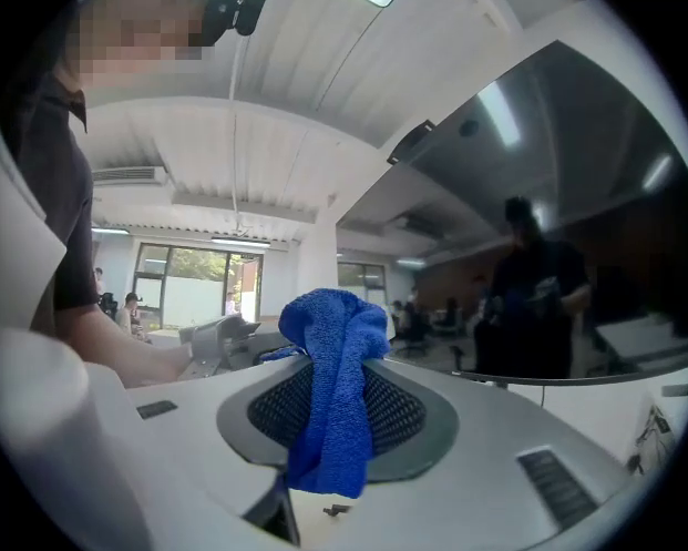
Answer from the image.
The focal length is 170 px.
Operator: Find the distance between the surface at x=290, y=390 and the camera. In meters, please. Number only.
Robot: 0.077
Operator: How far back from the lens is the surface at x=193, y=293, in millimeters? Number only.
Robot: 2959
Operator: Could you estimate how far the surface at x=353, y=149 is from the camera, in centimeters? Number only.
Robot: 153.5
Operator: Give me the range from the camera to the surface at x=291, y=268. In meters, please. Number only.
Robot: 3.762
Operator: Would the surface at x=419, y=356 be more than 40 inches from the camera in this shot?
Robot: No.
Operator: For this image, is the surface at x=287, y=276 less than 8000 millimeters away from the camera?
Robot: Yes.
